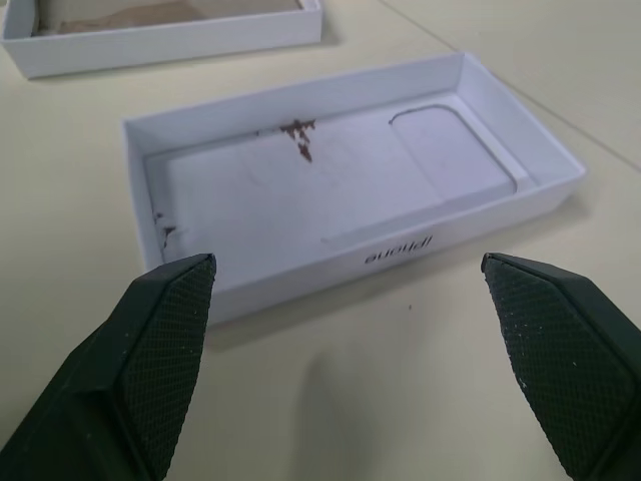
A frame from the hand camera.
pixel column 602, row 453 depth from viewpoint: 60 mm
pixel column 350, row 344 camera distance: 162 mm
distance from camera to pixel column 295, row 234: 197 mm
nearer to lens (pixel column 189, row 272 / pixel column 351, row 104): Pixel column 189, row 272
distance between pixel column 251, row 59 and pixel column 295, row 234: 156 mm
farther from camera (pixel column 251, row 59 vs pixel column 168, row 435): Pixel column 251, row 59
